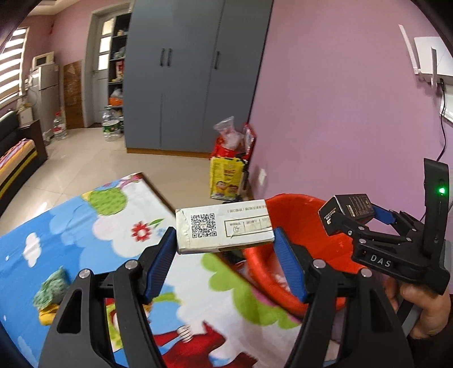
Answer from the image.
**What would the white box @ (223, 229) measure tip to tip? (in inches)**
2.5in

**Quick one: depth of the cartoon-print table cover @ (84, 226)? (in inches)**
9.7in

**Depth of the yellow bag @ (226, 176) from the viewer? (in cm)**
116.1cm

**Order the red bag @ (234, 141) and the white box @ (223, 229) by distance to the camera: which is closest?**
the white box

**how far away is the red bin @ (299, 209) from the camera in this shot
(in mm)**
376mm

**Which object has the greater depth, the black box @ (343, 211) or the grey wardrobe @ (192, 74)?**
the grey wardrobe

